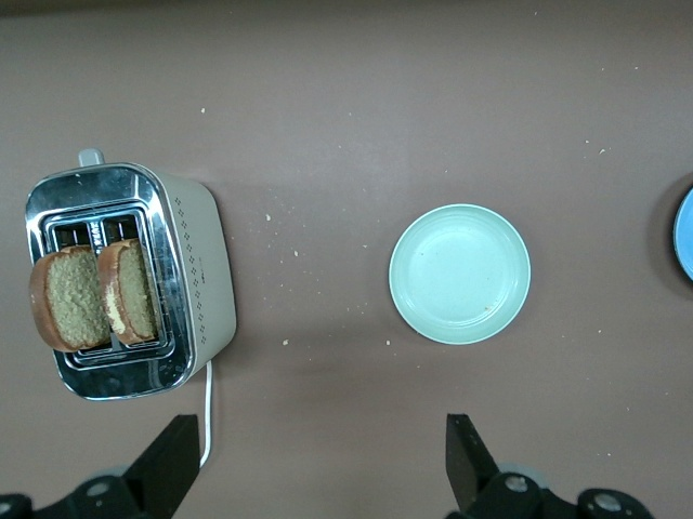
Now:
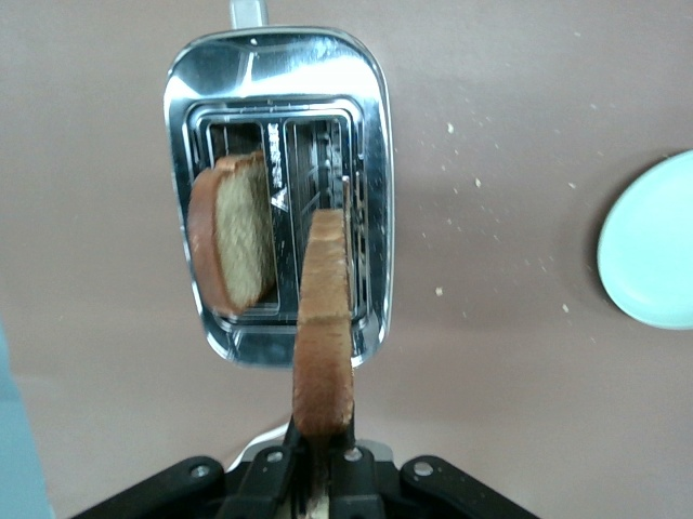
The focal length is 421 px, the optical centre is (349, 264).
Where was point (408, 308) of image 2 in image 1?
[265, 360]
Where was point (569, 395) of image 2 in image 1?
[414, 420]
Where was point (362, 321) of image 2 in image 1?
[172, 349]
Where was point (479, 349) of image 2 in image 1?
[329, 389]
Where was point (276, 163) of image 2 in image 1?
[99, 246]
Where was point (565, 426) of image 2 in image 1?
[421, 451]
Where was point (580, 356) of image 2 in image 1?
[413, 382]
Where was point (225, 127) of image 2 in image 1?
[67, 227]
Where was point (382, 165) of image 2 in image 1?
[165, 238]
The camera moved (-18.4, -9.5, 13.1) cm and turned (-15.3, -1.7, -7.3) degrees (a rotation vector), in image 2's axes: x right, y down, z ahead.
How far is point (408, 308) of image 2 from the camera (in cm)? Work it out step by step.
Same point in image 1: (265, 360)
Lens distortion: small
Without the rotation = (265, 360) rotated by (15.3, 1.7, 7.3) degrees = (275, 236)
Parallax in x = 275 - 408 = -133 px
Pixels from centre = 275 - 349 = -74 px
Depth = (focal length * move right - pixels from centre * move ahead) / parallax = (421 * (-18.4) - (-74) * 13.1) / (-133) = (-7746.4 - (-969.4)) / (-133) = -6777 / (-133) = 51.0 cm
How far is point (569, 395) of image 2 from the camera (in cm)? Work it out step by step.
Same point in image 1: (414, 420)
Lens distortion: small
Without the rotation = (414, 420) rotated by (15.3, 1.7, 7.3) degrees = (410, 309)
Parallax in x = 410 - 569 = -159 px
Pixels from centre = 410 - 349 = 61 px
Depth = (focal length * move right - pixels from centre * move ahead) / parallax = (421 * (-18.4) - 61 * 13.1) / (-159) = (-7746.4 - 799.1) / (-159) = -8545.5 / (-159) = 53.7 cm
